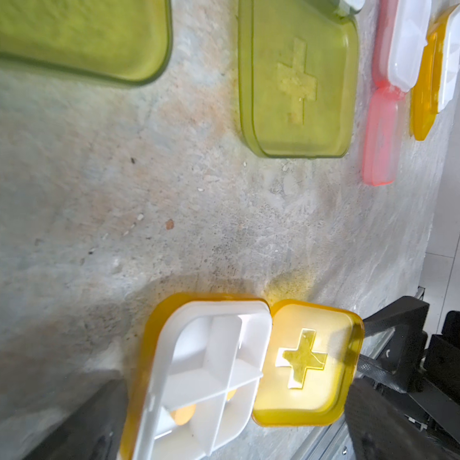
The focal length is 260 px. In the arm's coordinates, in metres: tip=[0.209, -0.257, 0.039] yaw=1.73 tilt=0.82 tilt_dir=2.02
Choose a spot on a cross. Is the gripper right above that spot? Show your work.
Cross: at (298, 83)
Spot straight below the gripper: (195, 355)
Gap right in the image ≈ 0.065 m
Gap up in the image ≈ 0.111 m
Image right, in the arm's axes = (cos(yaw), sin(yaw)) = (cos(1.73), sin(1.73)) = (-0.159, 0.987)
Image up, in the arm's axes = (-sin(yaw), cos(yaw)) = (-0.987, -0.159)
Move = gap right · image right + gap up · image up = 0.065 · (-0.159, 0.987) + 0.111 · (-0.987, -0.159) = (-0.120, 0.047) m
Target = tip + move = (0.209, -0.257) + (-0.120, 0.047) = (0.089, -0.210) m
Distance to move = √((-0.120)² + 0.047²) = 0.129 m
Lined up (within 0.02 m)? 0.129 ≥ 0.02, so no
